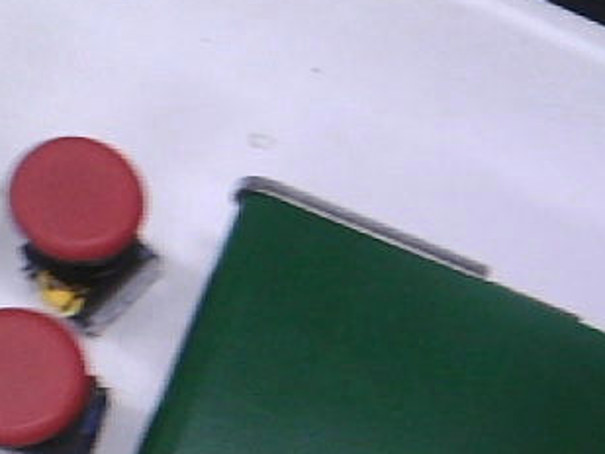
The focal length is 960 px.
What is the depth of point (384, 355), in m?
0.283
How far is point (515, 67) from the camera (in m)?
0.403
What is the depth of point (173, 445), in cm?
26.3
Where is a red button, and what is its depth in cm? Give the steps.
Position in the image: (79, 196)
Opposite edges: (10, 199), (143, 199)
Size in the image = 143 - 10 = 133 px
Real size ≈ 3.6 cm
Depth = focal length × real size / size in the image = 960 × 3.6 / 133 = 26.0 cm
